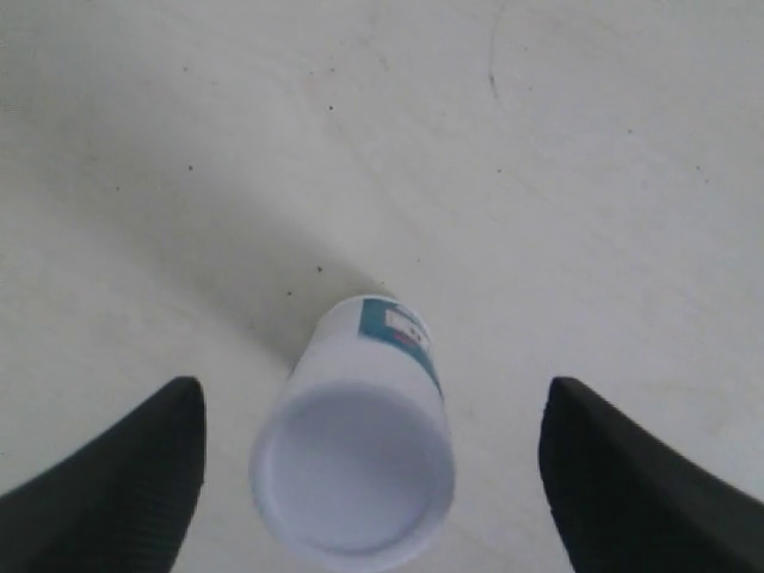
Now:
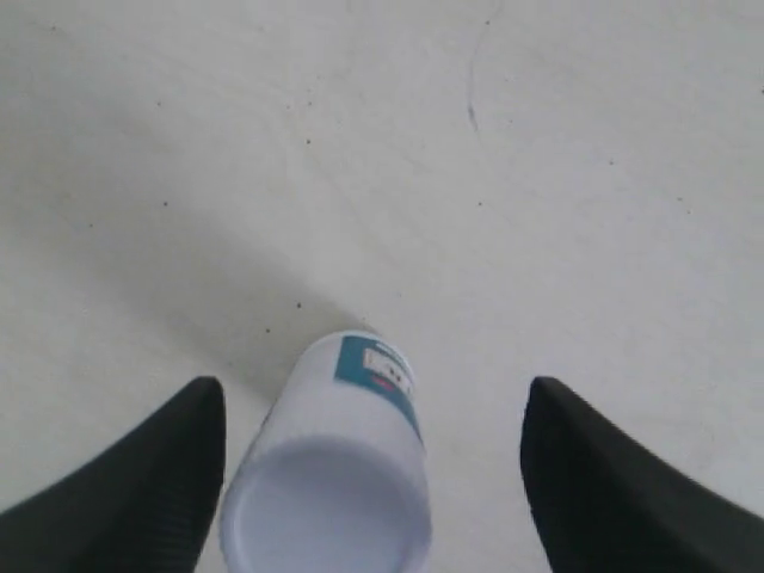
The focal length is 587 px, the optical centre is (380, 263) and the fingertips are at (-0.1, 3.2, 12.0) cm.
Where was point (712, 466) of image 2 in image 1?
[721, 433]
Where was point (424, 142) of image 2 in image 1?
[445, 110]
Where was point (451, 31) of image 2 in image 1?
out of view
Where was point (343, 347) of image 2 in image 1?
[364, 308]
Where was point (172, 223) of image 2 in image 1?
[196, 187]
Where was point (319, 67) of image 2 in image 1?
[341, 33]
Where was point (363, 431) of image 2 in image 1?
[389, 379]
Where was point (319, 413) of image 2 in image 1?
[346, 362]
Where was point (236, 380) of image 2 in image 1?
[258, 341]
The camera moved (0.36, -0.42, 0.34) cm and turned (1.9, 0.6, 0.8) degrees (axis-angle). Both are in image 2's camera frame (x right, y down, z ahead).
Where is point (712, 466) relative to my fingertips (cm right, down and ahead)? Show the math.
In image 1: (721, 433)
Lens distortion: small, but the point shifts too little to triangulate reliably
Estimated depth ≈ 17.0 cm
Right of the camera = (x − centre x) × depth / focal length = (712 − 380) × 17.0 / 587 = 9.6 cm
Down from the camera = (y − centre y) × depth / focal length = (466 − 263) × 17.0 / 587 = 5.9 cm
From the fingertips = (right, down, depth) − fingertips = (9.6, 5.9, 17.0) − (-0.1, 3.2, 12.0) = (9.7, 2.7, 5.0) cm
Between the fingers? no
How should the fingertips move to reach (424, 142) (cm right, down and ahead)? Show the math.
In image 1: (445, 110)
Lens distortion: small
Corrected for the turn = (445, 110) rotated by (-1.9, -0.6, -0.8) degrees = (436, 130)
Parallax in x = 436 − 424 = 12 px
Pixels from centre = 436 − 380 = 56 px
Depth = (focal length × move right − pixels from centre × move ahead) / parallax = (587 × 0.36 − 56 × 0.34) / 12 = (211.32 − 19.04) / 12 = 192.28 / 12 = 16.0 cm
Right of the camera = (x − centre x) × depth / focal length = (424 − 380) × 16.0 / 587 = 1.2 cm
Down from the camera = (y − centre y) × depth / focal length = (142 − 263) × 16.0 / 587 = -3.3 cm
From the fingertips = (right, down, depth) − fingertips = (1.2, -3.3, 16.0) − (-0.1, 3.2, 12.0) = (1.3, -6.5, 4.0) cm
Between the fingers? no
